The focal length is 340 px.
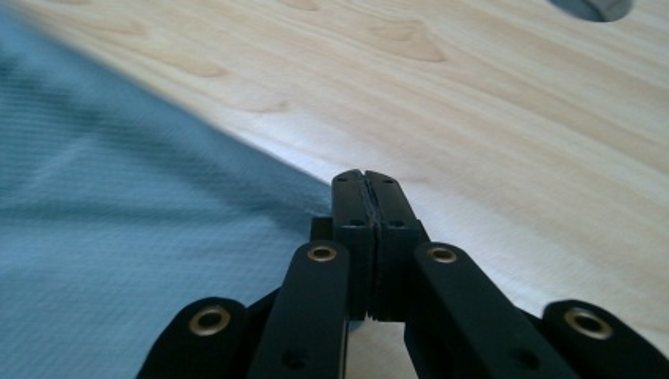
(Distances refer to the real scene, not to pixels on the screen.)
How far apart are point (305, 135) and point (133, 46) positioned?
0.303ft

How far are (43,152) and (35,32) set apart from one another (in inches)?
3.15

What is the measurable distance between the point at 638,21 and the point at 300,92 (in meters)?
0.177

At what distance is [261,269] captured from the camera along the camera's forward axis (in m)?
0.098

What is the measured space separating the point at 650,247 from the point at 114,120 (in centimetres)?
20.2

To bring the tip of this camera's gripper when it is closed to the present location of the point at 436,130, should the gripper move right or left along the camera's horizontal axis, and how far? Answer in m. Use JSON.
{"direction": "right", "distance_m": 0.034}

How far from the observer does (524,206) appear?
13.0cm

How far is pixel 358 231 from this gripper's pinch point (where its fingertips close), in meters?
0.036

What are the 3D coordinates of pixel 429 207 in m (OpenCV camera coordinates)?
(0.036, 0.007, 0.128)

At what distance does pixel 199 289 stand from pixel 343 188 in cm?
4.9

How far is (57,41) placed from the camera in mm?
155

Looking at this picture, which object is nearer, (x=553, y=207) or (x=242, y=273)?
(x=242, y=273)

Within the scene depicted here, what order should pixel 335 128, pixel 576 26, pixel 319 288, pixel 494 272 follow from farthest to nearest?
pixel 576 26, pixel 335 128, pixel 494 272, pixel 319 288

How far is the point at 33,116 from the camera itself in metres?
0.125

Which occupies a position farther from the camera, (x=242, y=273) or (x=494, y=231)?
(x=494, y=231)

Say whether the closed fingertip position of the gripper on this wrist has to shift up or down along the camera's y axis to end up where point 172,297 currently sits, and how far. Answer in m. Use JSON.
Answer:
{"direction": "down", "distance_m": 0.023}

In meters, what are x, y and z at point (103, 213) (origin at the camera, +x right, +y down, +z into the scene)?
(-0.070, 0.008, 0.104)

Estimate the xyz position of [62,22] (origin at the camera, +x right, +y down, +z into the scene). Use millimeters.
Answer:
(-128, -78, 160)

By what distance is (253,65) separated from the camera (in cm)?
15.3

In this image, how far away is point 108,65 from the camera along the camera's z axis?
150 millimetres

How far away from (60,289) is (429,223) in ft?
0.416

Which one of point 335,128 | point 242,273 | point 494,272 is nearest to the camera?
point 242,273

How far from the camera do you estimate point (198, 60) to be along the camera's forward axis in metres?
0.153

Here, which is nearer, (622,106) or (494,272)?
(494,272)

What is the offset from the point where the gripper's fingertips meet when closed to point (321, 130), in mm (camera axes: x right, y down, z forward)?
(-14, -31, 28)

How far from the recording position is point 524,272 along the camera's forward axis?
11.9 cm

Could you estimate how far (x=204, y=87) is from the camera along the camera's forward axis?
147mm
